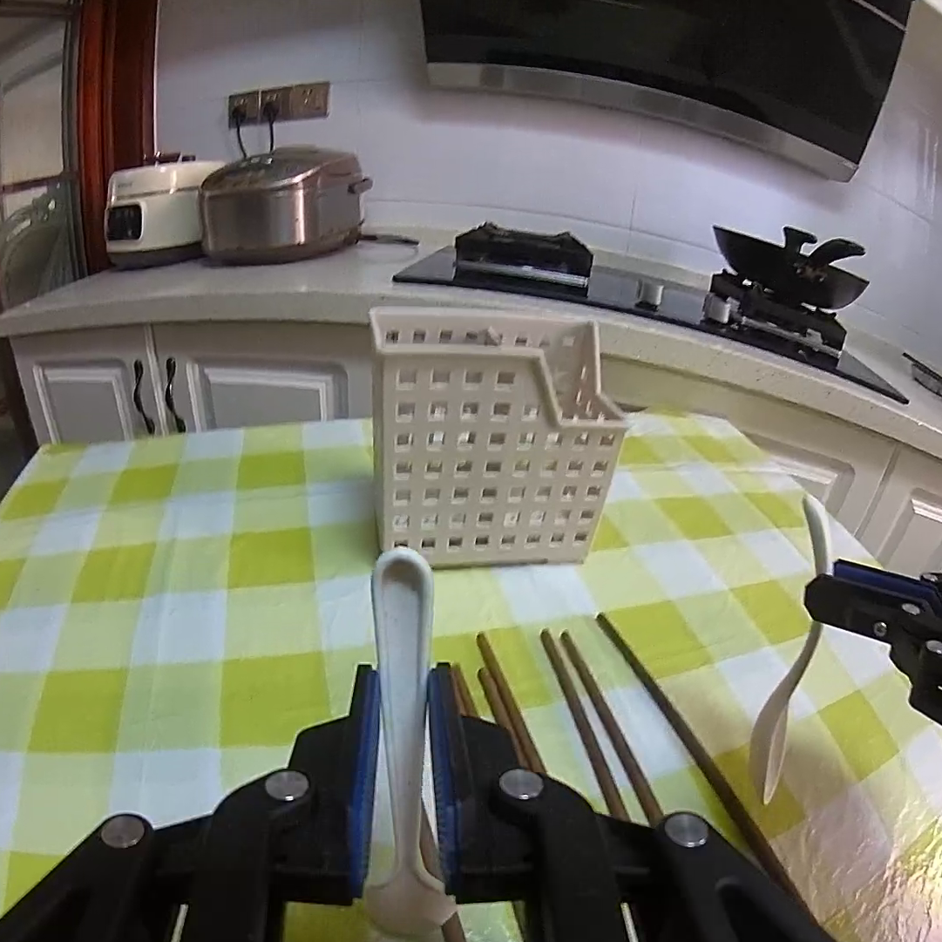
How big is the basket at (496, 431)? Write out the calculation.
Real size: about 16.2 cm
Opposite edges: (495, 311), (503, 563)
Apparent size = sqrt((503 - 495)^2 + (563 - 311)^2) = 252 px
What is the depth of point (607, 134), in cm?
80.2
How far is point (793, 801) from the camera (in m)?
0.207
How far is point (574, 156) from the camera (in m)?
0.853
